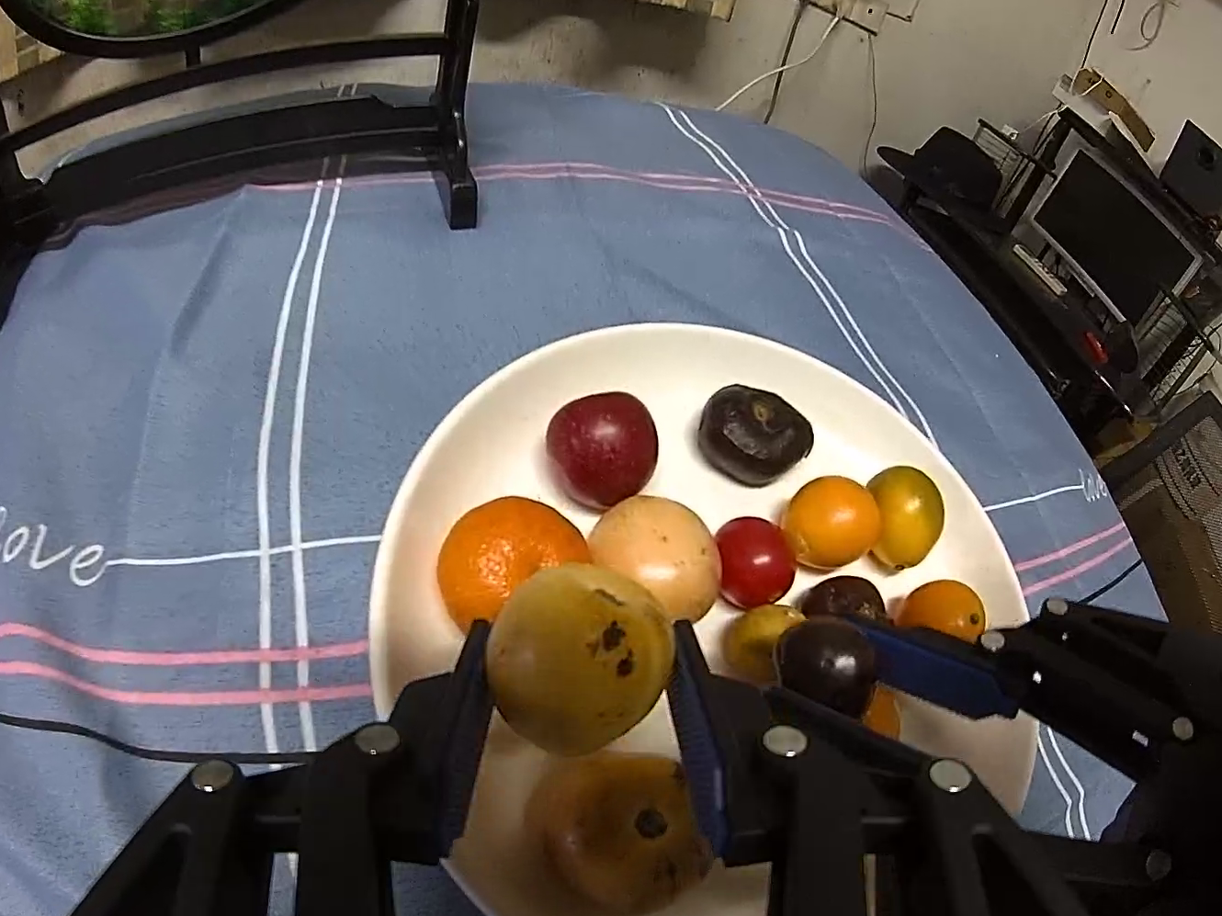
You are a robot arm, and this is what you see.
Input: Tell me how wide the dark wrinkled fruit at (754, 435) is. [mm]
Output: 43 millimeters.
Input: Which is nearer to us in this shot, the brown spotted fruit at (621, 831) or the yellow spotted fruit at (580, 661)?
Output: The yellow spotted fruit.
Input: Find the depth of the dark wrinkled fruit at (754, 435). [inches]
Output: 8.3 inches.
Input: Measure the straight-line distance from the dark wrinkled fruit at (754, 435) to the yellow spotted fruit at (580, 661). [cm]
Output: 14.8 centimeters.
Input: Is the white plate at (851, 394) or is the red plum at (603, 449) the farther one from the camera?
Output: The white plate.
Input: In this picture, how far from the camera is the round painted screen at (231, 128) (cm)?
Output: 25.6 centimeters.
